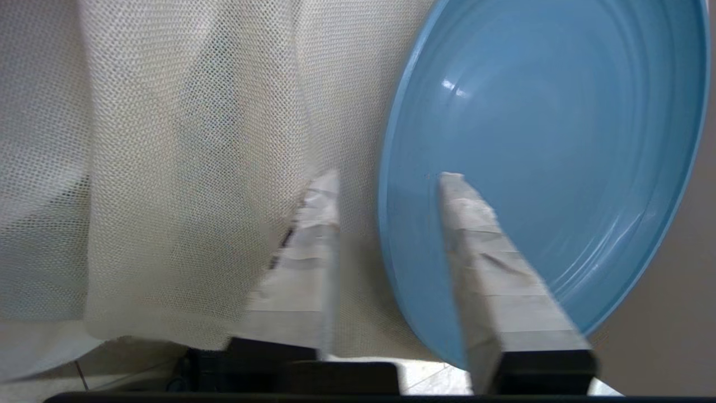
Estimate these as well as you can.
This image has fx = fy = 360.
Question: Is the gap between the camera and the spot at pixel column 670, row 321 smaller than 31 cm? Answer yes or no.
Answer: yes

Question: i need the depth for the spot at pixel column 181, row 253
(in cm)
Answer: 11.0 cm

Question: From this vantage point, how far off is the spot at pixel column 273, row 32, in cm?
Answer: 9.3 cm

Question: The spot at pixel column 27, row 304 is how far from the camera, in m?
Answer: 0.105 m

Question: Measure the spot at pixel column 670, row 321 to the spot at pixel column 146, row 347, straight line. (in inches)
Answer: 26.2 in

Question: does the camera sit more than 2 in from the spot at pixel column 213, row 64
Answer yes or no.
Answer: yes

